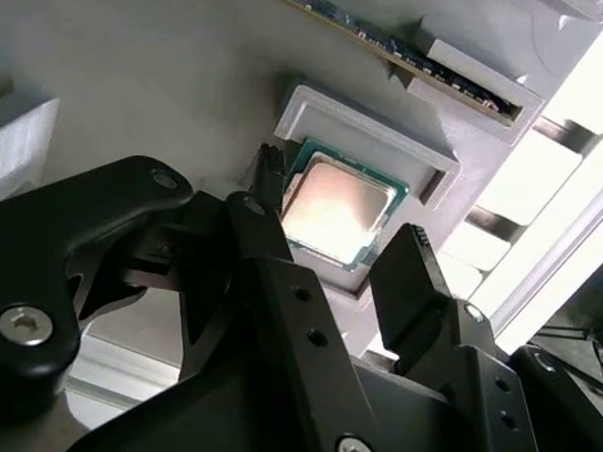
What depth would a depth sensor at the camera report for the spot at pixel (301,85)? Use centimetres. 14.9
Please determine whether the spot at pixel (436,294) is closer to the camera than the cpu @ (332,208). Yep.
Is the spot at pixel (50,3) at less than 8 cm from the camera? Nope.
Give the depth of the spot at pixel (374,108) relative to the camera. Use centimetres. 16.4
